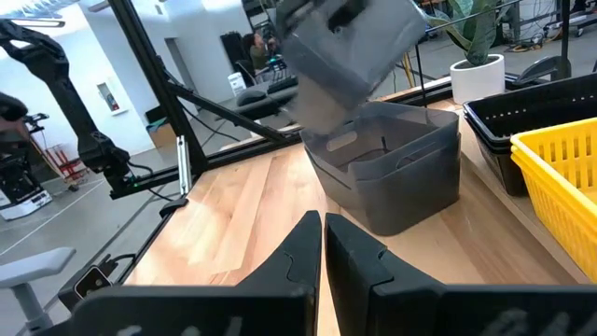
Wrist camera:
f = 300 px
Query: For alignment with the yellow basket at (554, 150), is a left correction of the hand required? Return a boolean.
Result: false
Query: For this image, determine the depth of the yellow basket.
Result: 22.9 cm
